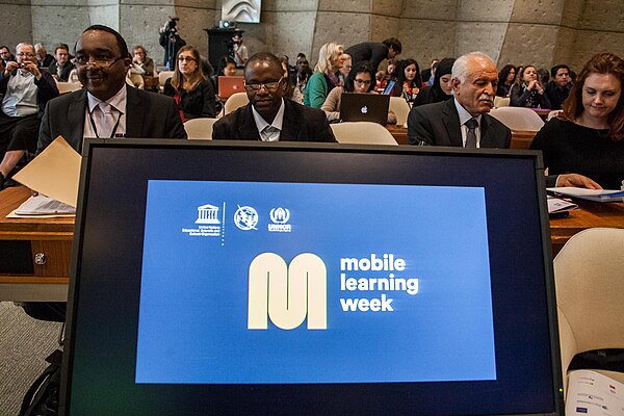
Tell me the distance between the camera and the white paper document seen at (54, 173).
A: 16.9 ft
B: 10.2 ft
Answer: B
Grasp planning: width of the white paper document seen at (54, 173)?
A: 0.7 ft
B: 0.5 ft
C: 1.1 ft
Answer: A
